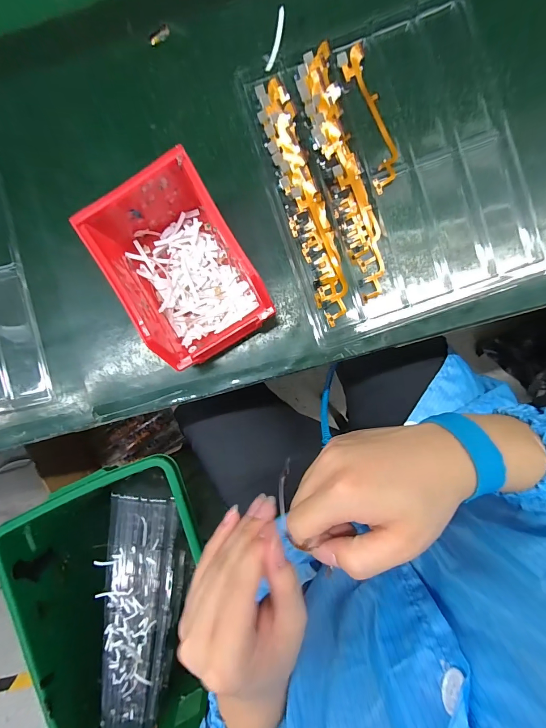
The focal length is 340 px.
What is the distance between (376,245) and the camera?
1.102ft

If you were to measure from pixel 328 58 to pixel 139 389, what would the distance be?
0.361 m

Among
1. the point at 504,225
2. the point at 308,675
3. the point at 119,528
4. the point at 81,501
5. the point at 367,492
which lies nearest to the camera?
the point at 367,492

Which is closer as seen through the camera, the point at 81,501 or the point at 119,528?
the point at 119,528

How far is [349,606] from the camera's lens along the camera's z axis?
0.253 metres

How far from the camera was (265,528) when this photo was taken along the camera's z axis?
0.694 feet

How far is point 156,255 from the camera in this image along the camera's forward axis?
1.133ft

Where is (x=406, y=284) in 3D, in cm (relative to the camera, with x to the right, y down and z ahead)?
(12.9, -7.3, 33.5)

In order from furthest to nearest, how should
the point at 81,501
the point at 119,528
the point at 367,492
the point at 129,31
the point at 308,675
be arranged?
the point at 81,501
the point at 119,528
the point at 129,31
the point at 308,675
the point at 367,492

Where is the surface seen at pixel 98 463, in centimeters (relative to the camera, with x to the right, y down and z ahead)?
(-47.9, 28.0, 92.2)

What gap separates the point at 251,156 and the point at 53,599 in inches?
28.96

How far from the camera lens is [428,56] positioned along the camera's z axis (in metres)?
0.350

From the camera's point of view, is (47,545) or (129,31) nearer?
(129,31)

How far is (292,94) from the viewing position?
34.6 cm

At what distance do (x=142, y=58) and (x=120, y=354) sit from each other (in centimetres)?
29.1

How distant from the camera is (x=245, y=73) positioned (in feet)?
1.169

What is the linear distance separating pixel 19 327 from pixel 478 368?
1.111 meters

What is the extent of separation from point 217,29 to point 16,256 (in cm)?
29.6

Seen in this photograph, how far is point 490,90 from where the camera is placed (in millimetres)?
344

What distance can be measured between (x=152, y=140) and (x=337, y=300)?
244mm

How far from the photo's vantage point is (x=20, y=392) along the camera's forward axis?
1.156ft

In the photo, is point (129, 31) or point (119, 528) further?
point (119, 528)

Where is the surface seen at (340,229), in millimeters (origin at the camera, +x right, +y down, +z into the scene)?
(64, -124, 336)
